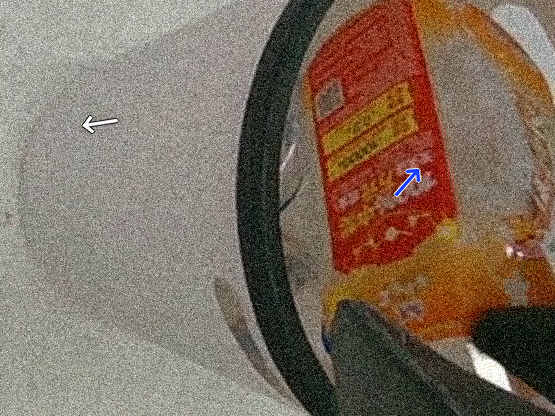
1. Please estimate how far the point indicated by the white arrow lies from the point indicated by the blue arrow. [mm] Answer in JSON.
{"estimate_mm": 180}
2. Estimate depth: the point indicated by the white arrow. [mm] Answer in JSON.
{"estimate_mm": 379}
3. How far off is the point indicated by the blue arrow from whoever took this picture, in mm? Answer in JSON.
{"estimate_mm": 261}
